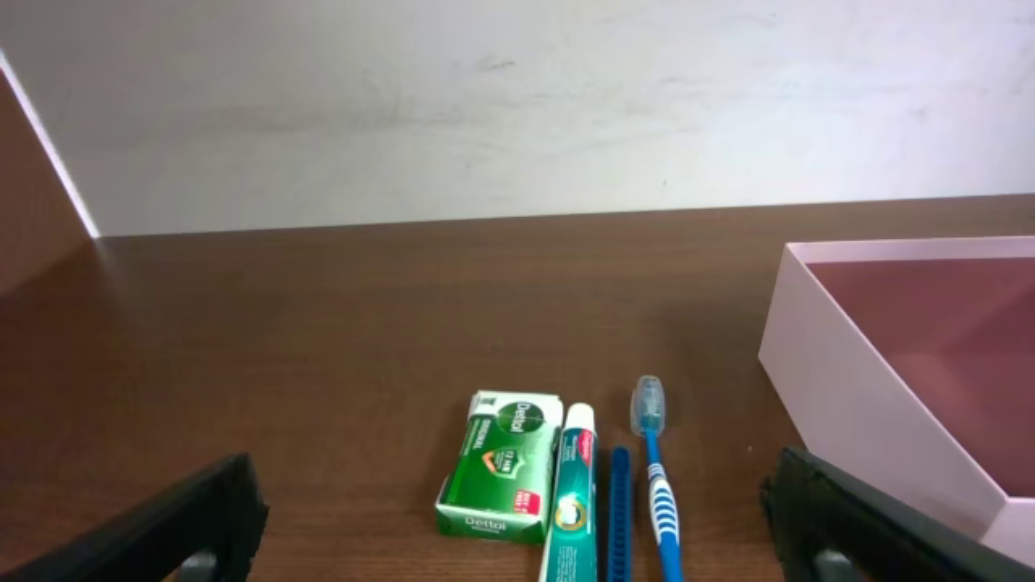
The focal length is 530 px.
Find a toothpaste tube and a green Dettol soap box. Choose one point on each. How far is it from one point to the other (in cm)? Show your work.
Toothpaste tube: pixel (570, 556), depth ~ 24.7 cm
Green Dettol soap box: pixel (497, 487), depth ~ 26.7 cm
Gap across the image ~ 4.4 cm
Depth gap = 26.7 - 24.7 = 2.0 cm
Distance = sqrt(gap across the image**2 + depth gap**2) = sqrt(4.4**2 + 2.0**2) = 4.8 cm
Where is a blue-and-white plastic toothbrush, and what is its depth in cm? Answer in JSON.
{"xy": [649, 396], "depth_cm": 32.5}
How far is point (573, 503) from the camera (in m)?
0.268
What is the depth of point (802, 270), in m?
0.312
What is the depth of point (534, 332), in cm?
43.1
